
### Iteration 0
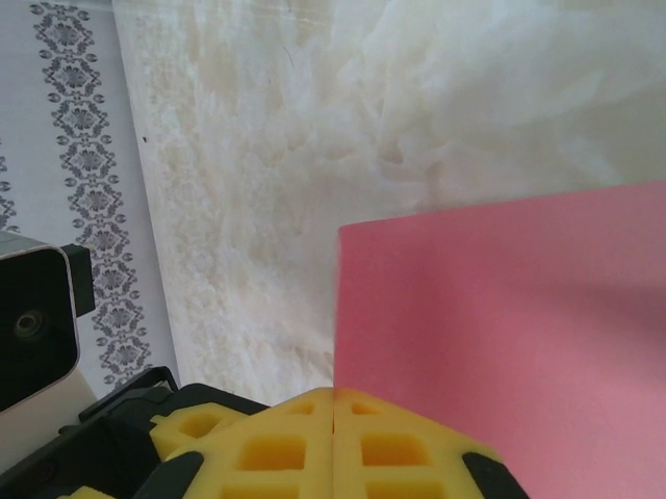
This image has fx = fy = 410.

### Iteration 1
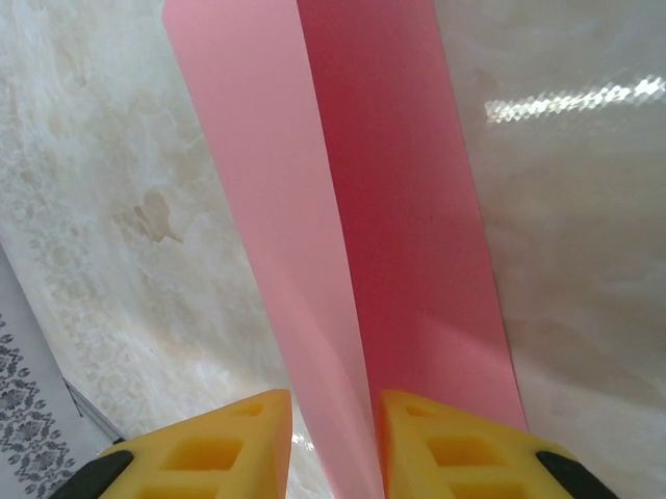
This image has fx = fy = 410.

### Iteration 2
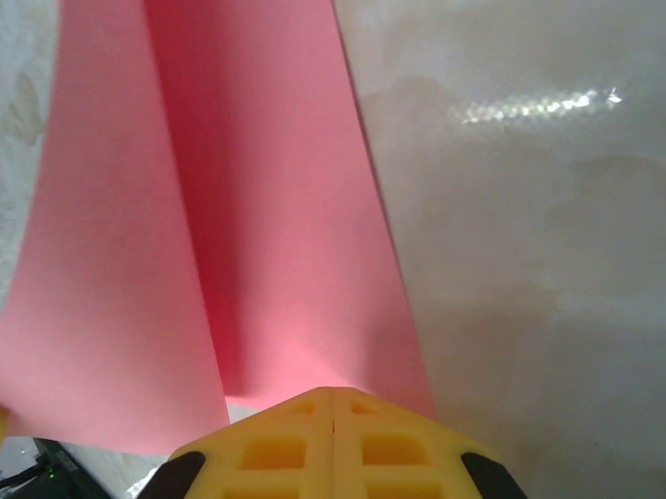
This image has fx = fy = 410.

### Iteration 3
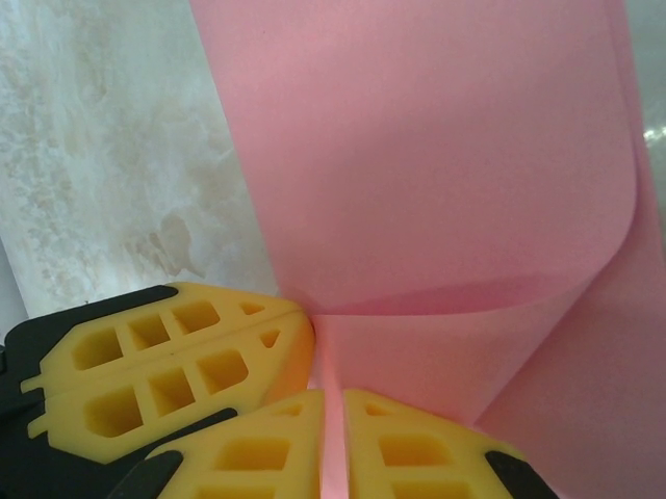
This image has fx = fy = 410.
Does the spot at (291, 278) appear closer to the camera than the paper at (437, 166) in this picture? No.
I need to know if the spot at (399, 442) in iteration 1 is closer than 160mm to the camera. Yes.
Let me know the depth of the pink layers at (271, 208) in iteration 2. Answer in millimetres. Close to 98mm.
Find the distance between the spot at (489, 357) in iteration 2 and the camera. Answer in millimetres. It's roughly 75mm from the lens.
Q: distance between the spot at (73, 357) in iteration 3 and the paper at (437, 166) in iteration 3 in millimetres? About 87mm, straight-line.
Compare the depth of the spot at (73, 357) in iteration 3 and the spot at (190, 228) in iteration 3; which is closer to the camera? The nearer one is the spot at (73, 357) in iteration 3.
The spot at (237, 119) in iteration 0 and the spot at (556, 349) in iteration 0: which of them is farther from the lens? The farther one is the spot at (237, 119) in iteration 0.
